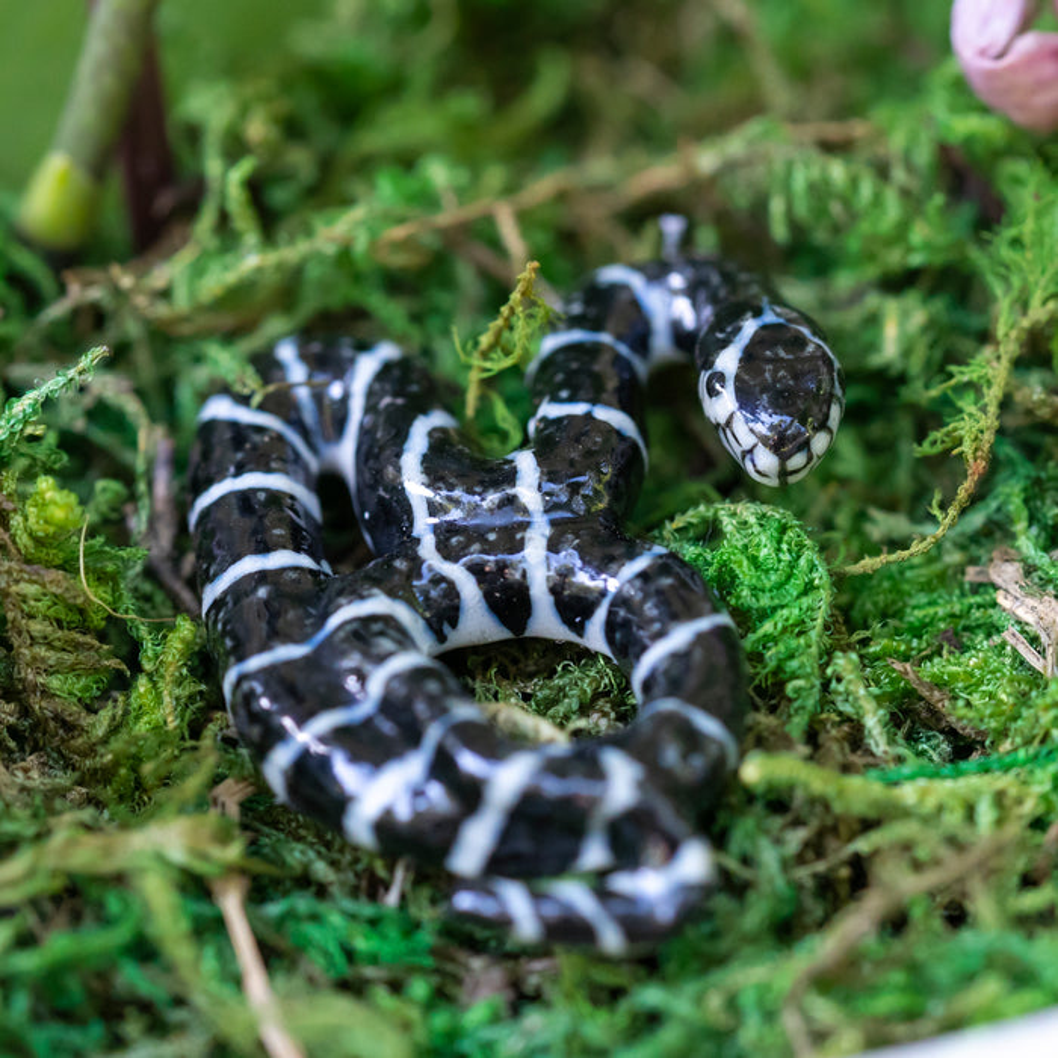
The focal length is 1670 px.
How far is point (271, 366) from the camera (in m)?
0.14
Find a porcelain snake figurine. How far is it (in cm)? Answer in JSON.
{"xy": [491, 585], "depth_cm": 11.9}
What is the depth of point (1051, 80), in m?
0.13
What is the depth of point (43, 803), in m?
0.11
